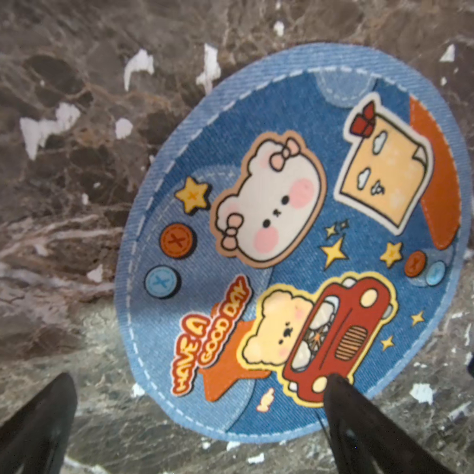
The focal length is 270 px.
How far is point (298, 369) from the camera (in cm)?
14.1
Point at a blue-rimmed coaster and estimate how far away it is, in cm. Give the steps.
Location: (297, 229)
Opposite edges: (162, 407), (425, 79)
Size in pixels = sqrt((425 - 162)**2 + (407 - 79)**2) = 420 px
Real size ~ 18.0 cm
Distance = focal length * real size / size in pixels = 270 * 18.0 / 420 = 11.6 cm
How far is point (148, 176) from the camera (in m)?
0.096
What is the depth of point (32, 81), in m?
0.081
